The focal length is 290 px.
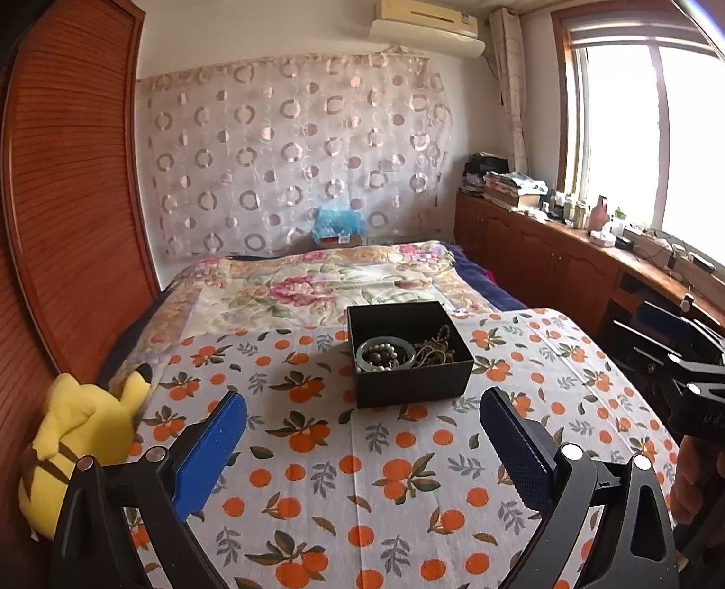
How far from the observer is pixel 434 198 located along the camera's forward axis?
2.143 m

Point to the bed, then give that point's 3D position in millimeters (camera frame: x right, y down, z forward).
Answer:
[316, 281], at (-198, -56, 1255)

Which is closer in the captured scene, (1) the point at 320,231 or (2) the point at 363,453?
(2) the point at 363,453

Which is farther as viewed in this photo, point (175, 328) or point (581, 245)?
point (581, 245)

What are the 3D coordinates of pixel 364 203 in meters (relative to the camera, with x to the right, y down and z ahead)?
(0.012, -0.684, 2.132)

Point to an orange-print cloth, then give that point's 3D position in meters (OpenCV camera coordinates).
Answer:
(364, 485), at (0.002, 0.171, 0.222)

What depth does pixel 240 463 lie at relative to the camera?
23.3 centimetres

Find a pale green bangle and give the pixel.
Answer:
(385, 344)

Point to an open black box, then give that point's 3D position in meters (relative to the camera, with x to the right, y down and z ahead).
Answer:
[414, 386], at (0.055, 0.096, 0.293)

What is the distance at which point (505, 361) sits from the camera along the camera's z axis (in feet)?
1.193

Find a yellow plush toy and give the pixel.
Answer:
(80,442)

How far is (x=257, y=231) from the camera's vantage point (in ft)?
6.633

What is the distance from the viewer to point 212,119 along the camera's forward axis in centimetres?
156.5

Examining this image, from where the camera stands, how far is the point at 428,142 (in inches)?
77.55

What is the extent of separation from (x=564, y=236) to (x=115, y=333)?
204.5cm

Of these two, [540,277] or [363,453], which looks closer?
[363,453]

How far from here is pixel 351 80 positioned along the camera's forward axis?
1.665 meters

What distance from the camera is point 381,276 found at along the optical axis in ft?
4.268

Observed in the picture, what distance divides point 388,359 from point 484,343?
0.159m

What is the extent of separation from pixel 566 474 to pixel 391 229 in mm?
2248

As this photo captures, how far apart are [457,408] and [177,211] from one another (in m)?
2.222

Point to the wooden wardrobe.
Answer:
[65,176]

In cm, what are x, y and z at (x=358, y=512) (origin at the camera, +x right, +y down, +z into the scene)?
(-0.4, 18.4, 19.7)
